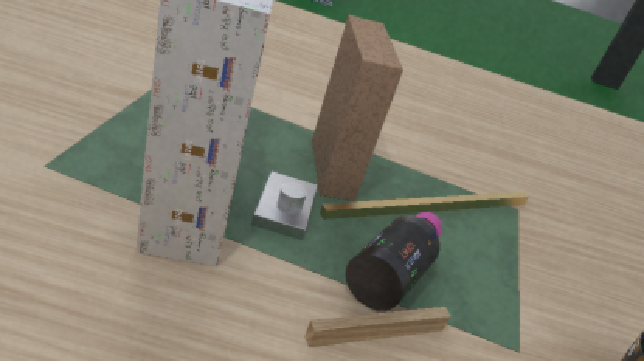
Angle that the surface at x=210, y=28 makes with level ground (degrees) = 90
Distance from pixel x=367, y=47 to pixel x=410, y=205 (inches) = 7
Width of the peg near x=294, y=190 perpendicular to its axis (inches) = 1
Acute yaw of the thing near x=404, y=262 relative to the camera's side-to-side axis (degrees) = 57
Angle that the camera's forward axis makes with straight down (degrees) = 57
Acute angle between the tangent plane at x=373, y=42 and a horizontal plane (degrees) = 0
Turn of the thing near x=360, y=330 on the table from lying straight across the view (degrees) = 20
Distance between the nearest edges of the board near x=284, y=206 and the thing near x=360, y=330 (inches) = 4
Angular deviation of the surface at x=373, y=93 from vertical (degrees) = 0
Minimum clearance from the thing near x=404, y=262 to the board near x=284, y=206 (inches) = 2
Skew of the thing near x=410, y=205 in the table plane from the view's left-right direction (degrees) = 24
